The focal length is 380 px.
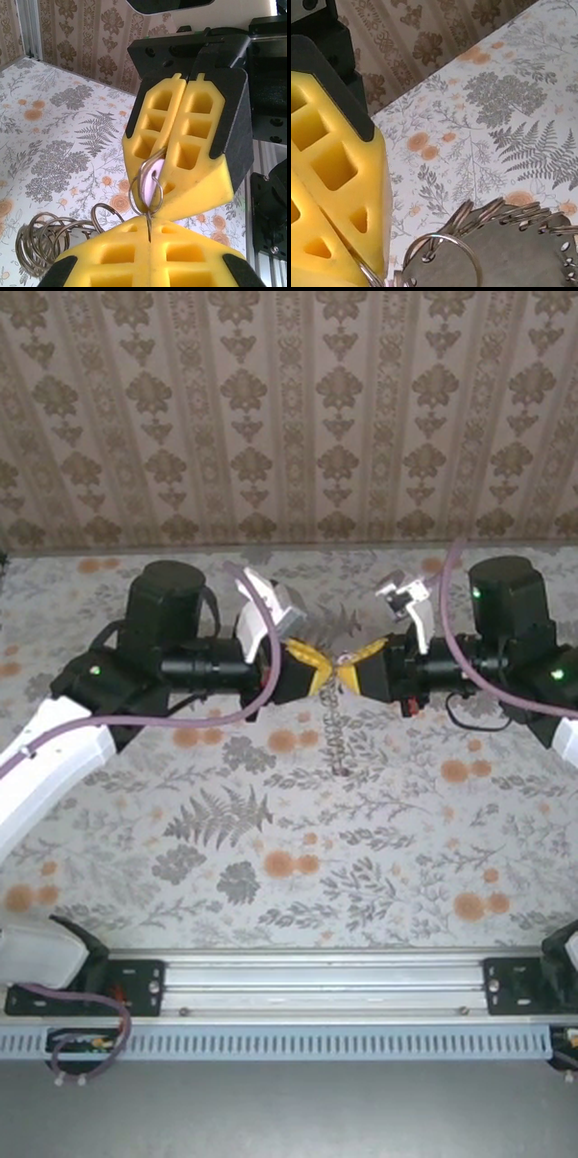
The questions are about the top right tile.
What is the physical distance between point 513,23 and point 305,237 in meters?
0.72

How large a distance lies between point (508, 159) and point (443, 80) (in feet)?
0.82

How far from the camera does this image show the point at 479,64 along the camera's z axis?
0.70m

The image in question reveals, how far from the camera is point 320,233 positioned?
0.09m

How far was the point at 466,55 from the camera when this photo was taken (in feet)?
2.42

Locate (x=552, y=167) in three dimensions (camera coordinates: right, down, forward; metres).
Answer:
(0.146, 0.031, 0.487)

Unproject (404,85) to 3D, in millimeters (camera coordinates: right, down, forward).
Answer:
(-65, -120, 804)

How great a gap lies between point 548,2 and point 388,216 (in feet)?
2.40

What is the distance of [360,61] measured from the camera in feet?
2.40

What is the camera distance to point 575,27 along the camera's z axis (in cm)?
65.8

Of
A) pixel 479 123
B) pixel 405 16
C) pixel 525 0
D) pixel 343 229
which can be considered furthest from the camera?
pixel 525 0

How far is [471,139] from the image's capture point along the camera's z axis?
0.58 metres

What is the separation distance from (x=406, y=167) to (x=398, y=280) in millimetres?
523

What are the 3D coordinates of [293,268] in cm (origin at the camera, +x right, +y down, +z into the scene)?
(-3.4, 3.0, 8.4)

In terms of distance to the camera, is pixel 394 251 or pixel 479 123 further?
pixel 479 123

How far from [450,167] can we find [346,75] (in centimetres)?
41.0

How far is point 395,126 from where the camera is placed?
0.68 m

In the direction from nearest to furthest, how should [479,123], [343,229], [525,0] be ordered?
1. [343,229]
2. [479,123]
3. [525,0]

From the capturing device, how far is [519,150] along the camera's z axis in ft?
1.73

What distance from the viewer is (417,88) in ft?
2.40

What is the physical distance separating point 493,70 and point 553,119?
6.71 inches

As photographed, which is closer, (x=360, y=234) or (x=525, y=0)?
(x=360, y=234)
